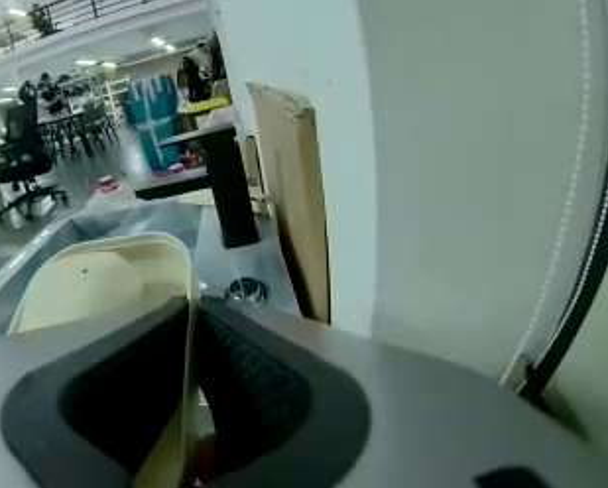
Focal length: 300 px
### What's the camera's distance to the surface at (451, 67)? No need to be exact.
0.13 meters

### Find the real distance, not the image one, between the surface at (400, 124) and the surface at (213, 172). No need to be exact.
0.28 meters

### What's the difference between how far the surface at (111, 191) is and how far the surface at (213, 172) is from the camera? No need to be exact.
0.76 meters

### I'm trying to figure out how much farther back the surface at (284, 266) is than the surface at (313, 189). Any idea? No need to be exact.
0.14 meters

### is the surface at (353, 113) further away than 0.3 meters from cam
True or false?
false

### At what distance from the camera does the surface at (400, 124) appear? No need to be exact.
0.14 meters

